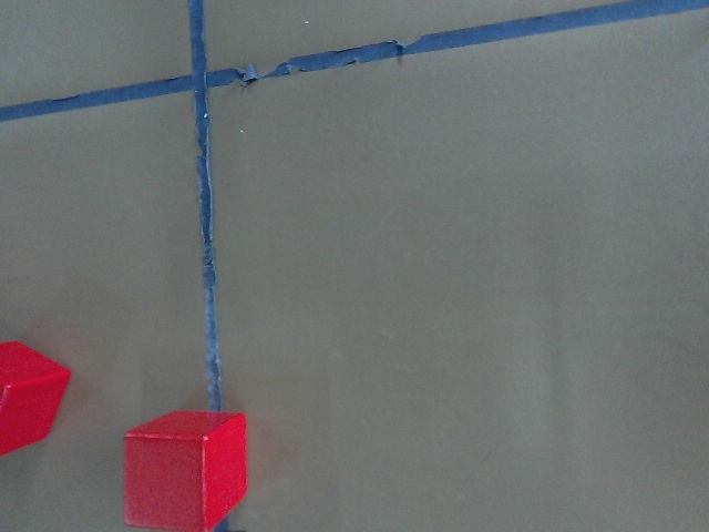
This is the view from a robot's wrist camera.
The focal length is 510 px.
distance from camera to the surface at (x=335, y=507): 30 cm.
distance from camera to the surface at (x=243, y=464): 31 cm.
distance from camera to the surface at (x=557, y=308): 28 cm.
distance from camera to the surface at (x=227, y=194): 32 cm.
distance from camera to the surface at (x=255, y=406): 31 cm.
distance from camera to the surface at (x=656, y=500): 26 cm.
